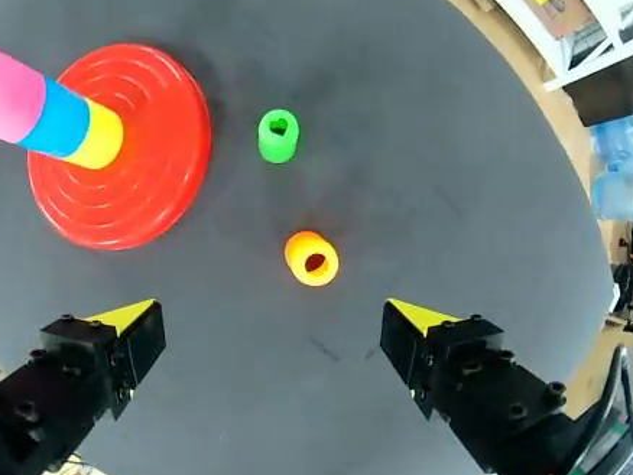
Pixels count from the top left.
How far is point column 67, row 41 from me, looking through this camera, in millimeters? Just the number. 178
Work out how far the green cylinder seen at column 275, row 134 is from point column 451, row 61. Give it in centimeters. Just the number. 19.8
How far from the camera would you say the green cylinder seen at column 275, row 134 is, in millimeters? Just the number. 171
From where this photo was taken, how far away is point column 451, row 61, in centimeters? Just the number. 23.5
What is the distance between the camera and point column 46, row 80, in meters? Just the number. 0.097
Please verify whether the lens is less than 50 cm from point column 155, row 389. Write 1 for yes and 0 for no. 1
